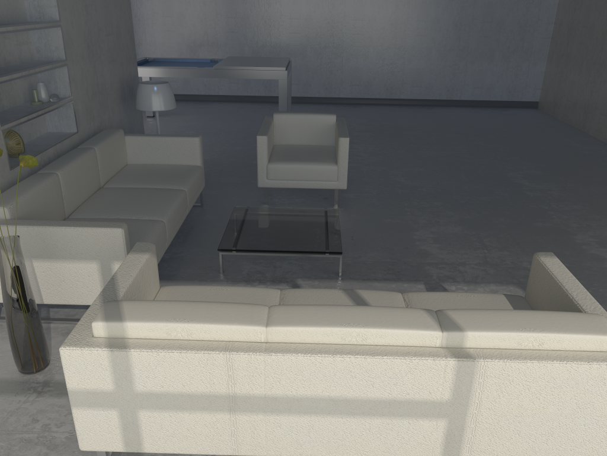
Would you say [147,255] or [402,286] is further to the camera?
[402,286]

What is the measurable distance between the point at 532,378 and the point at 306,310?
0.75 metres

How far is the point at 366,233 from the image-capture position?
3.97 m

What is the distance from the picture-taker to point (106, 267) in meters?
2.61

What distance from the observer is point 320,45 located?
8.40m

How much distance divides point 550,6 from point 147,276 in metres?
8.17

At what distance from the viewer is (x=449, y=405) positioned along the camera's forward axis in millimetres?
1717

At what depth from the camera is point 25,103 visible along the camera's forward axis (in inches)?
139

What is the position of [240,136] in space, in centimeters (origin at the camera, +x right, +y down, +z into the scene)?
(-80, -116, 665)

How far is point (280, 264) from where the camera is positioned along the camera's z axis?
137 inches

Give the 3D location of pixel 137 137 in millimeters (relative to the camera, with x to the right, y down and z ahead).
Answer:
(-1316, -718, 4177)

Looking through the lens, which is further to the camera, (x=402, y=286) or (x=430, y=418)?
(x=402, y=286)

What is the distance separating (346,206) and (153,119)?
412 centimetres

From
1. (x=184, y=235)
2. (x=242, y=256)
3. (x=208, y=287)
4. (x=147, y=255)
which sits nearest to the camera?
(x=147, y=255)

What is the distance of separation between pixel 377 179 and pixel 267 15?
173 inches

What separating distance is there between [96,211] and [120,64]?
6.37ft

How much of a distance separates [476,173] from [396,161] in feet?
2.79

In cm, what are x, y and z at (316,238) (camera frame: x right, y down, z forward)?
(8, 7, 340)

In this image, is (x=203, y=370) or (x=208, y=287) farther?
(x=208, y=287)

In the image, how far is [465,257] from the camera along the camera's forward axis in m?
3.61

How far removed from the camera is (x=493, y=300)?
93.7 inches

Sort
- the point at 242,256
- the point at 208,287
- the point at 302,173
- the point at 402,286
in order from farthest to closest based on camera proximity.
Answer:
the point at 302,173 > the point at 242,256 > the point at 402,286 > the point at 208,287

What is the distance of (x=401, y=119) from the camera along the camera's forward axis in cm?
772
